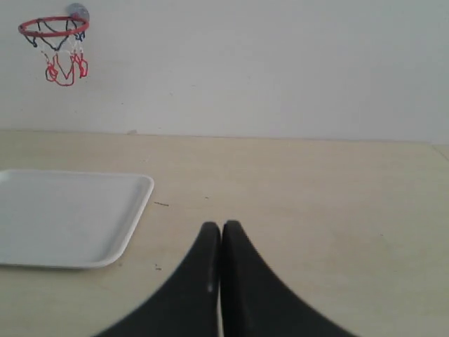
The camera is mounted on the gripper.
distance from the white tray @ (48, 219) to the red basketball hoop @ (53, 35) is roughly 27cm
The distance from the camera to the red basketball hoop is 52cm.
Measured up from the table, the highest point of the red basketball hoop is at 22cm.
